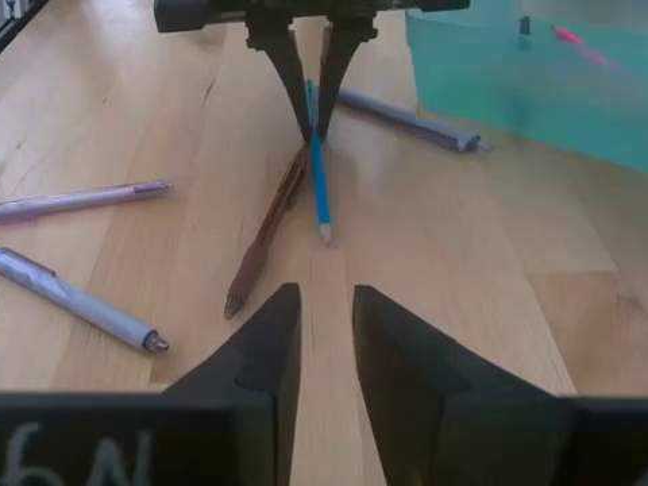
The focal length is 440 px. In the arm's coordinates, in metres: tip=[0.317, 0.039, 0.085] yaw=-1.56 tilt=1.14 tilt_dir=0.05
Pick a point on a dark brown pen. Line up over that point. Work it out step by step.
Dark brown pen: at (254, 258)
Spot straight below the gripper: (329, 453)
Gap right in the image ≈ -0.034 m
Gap up in the image ≈ 0.100 m
Image right, in the arm's axes = (cos(yaw), sin(yaw)) = (cos(-1.56), sin(-1.56)) = (0.011, -1.000)
Image up, in the arm's axes = (-sin(yaw), cos(yaw)) = (1.000, 0.011)
Move = gap right × image right + gap up × image up = -0.034 × (0.011, -1.000) + 0.100 × (1.000, 0.011) = (0.100, 0.035) m
New position = tip + move = (0.317, 0.039) + (0.100, 0.035) = (0.417, 0.074) m
Length of the move = √(0.100² + 0.035²) = 0.106 m
Lined up before the move (within 0.02 m)? 0.106 ≥ 0.02, so no
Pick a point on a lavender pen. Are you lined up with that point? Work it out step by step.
Lavender pen: at (26, 208)
Spot straight below the gripper: (329, 453)
Gap right in the image ≈ -0.182 m
Gap up in the image ≈ 0.146 m
Image right, in the arm's axes = (cos(yaw), sin(yaw)) = (cos(-1.56), sin(-1.56)) = (0.011, -1.000)
Image up, in the arm's axes = (-sin(yaw), cos(yaw)) = (1.000, 0.011)
Move = gap right × image right + gap up × image up = -0.182 × (0.011, -1.000) + 0.146 × (1.000, 0.011) = (0.144, 0.184) m
New position = tip + move = (0.317, 0.039) + (0.144, 0.184) = (0.461, 0.223) m
Length of the move = √(0.144² + 0.184²) = 0.234 m
Lined up (within 0.02 m)? 0.234 ≥ 0.02, so no
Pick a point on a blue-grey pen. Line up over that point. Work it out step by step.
Blue-grey pen: at (11, 263)
Spot straight below the gripper: (329, 453)
Gap right in the image ≈ -0.170 m
Gap up in the image ≈ 0.098 m
Image right, in the arm's axes = (cos(yaw), sin(yaw)) = (cos(-1.56), sin(-1.56)) = (0.011, -1.000)
Image up, in the arm's axes = (-sin(yaw), cos(yaw)) = (1.000, 0.011)
Move = gap right × image right + gap up × image up = -0.170 × (0.011, -1.000) + 0.098 × (1.000, 0.011) = (0.096, 0.171) m
New position = tip + move = (0.317, 0.039) + (0.096, 0.171) = (0.413, 0.210) m
Length of the move = √(0.096² + 0.171²) = 0.196 m
Lined up before the move (within 0.02 m)? 0.196 ≥ 0.02, so no
